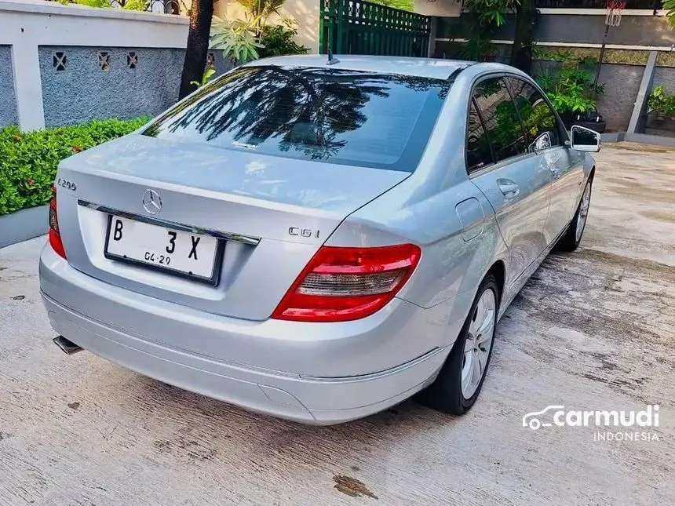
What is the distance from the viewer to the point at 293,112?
2.75 metres

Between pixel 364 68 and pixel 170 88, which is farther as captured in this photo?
pixel 170 88

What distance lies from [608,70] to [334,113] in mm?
12623

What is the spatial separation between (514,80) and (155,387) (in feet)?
8.57

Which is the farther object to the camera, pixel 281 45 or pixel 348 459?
pixel 281 45

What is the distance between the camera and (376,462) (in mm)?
2457

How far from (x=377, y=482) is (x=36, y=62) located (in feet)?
16.7

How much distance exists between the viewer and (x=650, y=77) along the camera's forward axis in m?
12.9

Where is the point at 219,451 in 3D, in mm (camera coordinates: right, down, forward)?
(-463, 778, 2473)

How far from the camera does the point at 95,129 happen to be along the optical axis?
5.66 m

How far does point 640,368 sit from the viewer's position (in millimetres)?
3324

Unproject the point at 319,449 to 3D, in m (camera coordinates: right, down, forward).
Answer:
(-0.07, 0.79, 2.52)

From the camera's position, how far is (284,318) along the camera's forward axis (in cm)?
200

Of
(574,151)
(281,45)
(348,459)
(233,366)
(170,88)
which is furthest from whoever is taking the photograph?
(281,45)

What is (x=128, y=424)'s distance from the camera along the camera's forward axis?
8.57ft

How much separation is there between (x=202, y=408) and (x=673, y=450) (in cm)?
200

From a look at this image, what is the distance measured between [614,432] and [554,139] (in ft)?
6.94

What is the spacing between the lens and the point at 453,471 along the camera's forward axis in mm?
2424

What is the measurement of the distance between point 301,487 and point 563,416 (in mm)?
1283

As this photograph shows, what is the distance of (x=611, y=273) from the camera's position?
4.80 meters

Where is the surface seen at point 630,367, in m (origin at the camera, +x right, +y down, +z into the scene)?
(1.55, 0.60, 3.33)

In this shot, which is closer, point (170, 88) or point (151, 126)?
point (151, 126)

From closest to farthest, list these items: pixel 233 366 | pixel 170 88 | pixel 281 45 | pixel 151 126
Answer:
pixel 233 366
pixel 151 126
pixel 170 88
pixel 281 45
